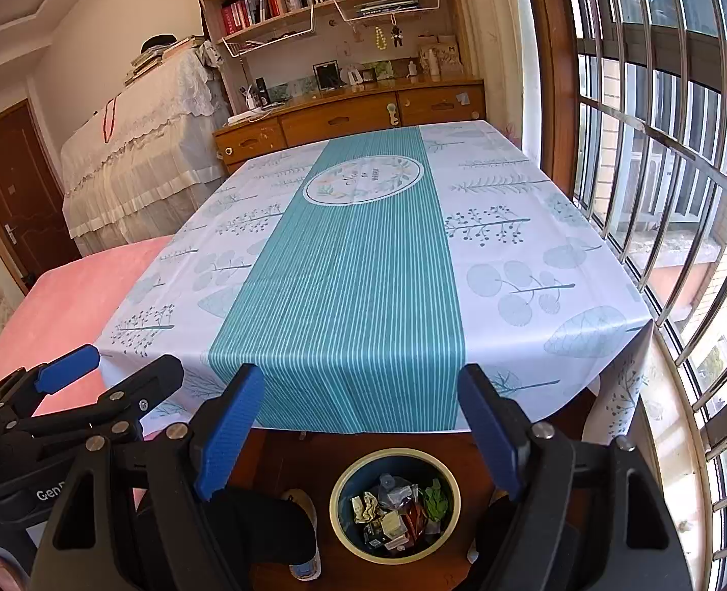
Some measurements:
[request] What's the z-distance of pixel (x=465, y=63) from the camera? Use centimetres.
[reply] Approximately 106.4 centimetres
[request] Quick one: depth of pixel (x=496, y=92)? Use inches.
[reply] Approximately 30.2 inches
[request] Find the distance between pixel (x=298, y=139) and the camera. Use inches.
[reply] Approximately 45.5 inches
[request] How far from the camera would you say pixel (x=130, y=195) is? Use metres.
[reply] Approximately 1.254 metres
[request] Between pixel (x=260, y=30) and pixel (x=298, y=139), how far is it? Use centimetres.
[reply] Approximately 70.2 centimetres
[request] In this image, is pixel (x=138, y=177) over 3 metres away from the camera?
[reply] No
